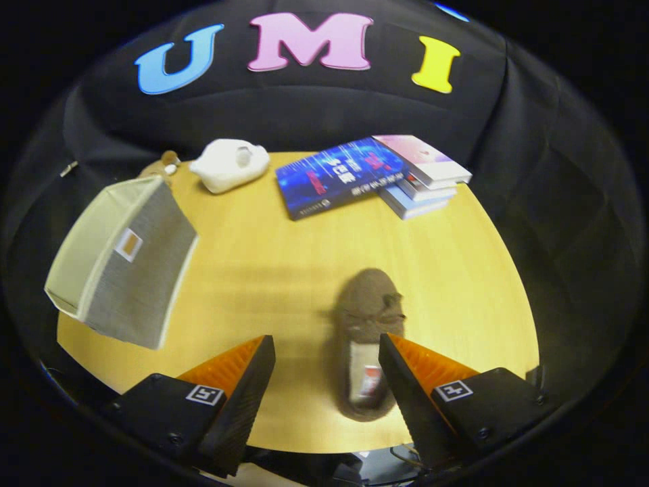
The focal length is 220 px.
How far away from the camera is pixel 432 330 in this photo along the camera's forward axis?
28.4cm

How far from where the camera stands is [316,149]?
2.254 feet

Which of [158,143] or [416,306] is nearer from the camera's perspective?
[416,306]

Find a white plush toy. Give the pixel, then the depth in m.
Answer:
(230,165), 0.435 m

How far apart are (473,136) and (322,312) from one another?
914 mm

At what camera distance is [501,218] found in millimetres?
693

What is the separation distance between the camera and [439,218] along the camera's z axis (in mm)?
446

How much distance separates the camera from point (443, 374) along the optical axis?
3.06 inches

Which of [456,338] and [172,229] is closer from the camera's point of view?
[456,338]

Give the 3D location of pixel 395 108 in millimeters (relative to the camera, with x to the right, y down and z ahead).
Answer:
(224, -504, 564)

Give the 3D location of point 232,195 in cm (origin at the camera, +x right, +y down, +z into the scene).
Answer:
(-22.1, -13.3, 49.1)

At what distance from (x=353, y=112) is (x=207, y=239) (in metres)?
0.59

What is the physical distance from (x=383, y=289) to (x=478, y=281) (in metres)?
0.23

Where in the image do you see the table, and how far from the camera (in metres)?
(268, 270), 0.358 metres

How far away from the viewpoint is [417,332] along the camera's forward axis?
11.17 inches

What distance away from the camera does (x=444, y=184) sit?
41.6 centimetres

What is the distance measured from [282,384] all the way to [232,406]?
0.766 feet

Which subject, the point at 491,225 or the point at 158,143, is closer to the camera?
the point at 491,225

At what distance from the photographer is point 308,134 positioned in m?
0.64

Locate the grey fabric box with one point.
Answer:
(122, 261)
